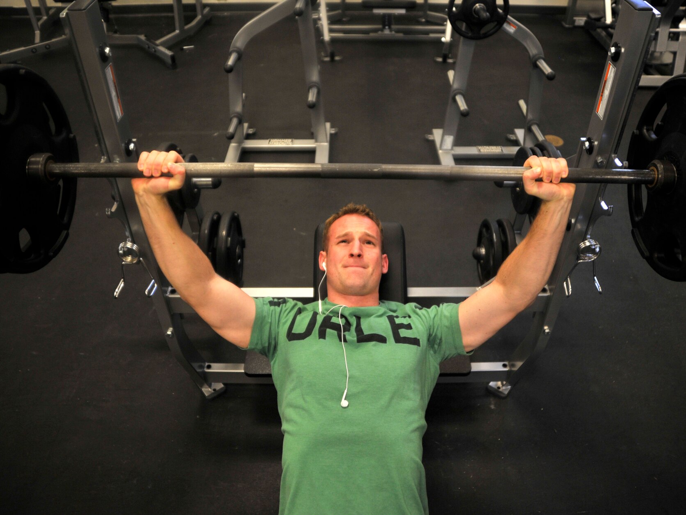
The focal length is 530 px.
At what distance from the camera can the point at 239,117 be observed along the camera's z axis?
310 cm

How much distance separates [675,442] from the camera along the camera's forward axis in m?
1.88

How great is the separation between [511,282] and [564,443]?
0.83m

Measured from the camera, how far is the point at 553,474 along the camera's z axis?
1.81 metres

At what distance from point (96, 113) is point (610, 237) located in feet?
8.00

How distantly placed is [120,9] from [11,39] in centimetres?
102

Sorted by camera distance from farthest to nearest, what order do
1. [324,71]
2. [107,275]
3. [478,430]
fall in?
1. [324,71]
2. [107,275]
3. [478,430]

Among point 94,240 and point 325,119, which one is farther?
point 325,119

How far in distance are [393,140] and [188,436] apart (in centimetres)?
226

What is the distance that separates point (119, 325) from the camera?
2328 millimetres

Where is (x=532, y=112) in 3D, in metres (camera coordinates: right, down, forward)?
(1.09, -0.84, 3.04)

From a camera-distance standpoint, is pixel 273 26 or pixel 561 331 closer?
pixel 561 331

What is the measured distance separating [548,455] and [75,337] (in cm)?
194

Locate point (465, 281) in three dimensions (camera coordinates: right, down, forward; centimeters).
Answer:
(58, 11, 251)

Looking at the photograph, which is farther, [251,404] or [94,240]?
[94,240]

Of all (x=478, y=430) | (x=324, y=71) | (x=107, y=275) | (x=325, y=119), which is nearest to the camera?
(x=478, y=430)

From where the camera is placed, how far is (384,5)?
161 inches

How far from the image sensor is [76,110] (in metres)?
3.79

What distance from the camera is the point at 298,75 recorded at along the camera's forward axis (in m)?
4.21

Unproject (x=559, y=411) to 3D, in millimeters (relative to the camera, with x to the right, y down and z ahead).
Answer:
(820, 581, 1999)

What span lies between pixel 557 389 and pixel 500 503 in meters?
0.54

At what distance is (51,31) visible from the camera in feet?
15.8

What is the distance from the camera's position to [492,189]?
10.0 ft
